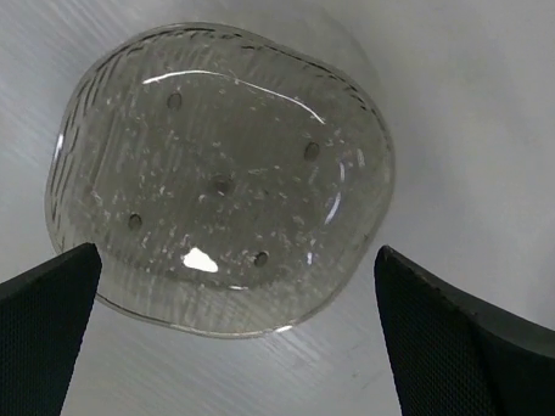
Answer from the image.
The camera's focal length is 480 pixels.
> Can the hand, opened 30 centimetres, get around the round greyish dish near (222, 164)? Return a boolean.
True
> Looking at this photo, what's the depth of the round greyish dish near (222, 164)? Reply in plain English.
Roughly 22.1 centimetres.
